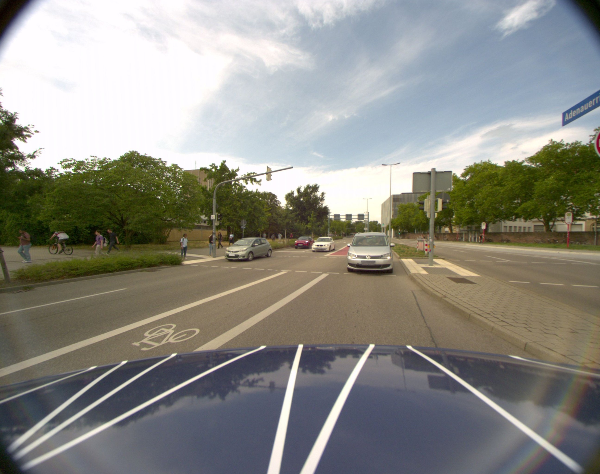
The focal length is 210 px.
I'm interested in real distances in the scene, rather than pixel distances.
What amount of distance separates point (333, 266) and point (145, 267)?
9361 millimetres

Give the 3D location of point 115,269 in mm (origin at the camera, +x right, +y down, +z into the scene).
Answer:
(-7938, 1272, 8996)

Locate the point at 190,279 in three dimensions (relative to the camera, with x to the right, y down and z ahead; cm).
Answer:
(-445, 162, 846)

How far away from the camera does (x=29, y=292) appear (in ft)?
21.8

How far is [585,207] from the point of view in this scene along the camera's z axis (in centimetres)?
2954

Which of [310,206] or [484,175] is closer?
[484,175]

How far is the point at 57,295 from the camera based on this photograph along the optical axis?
6.36 m

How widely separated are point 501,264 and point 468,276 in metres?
5.01

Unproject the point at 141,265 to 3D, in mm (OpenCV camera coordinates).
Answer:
(-7745, 1253, 10202)

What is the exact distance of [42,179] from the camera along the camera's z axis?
695 cm

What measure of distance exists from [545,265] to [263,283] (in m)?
13.6

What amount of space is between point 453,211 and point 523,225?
87.1ft

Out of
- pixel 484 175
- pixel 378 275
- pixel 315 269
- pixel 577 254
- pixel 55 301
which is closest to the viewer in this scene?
pixel 55 301

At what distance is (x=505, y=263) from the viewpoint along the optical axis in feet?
36.1

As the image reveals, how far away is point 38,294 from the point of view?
6473 mm

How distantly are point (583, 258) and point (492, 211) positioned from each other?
36.3 meters

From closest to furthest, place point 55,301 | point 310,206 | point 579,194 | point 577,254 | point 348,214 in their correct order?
point 55,301, point 577,254, point 579,194, point 348,214, point 310,206

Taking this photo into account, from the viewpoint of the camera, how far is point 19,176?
266 inches

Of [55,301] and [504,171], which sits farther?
[504,171]

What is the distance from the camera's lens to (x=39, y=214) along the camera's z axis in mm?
7135

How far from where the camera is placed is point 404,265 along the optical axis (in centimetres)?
1106

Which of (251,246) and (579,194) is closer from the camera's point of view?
(251,246)

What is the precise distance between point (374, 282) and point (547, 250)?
23.1m
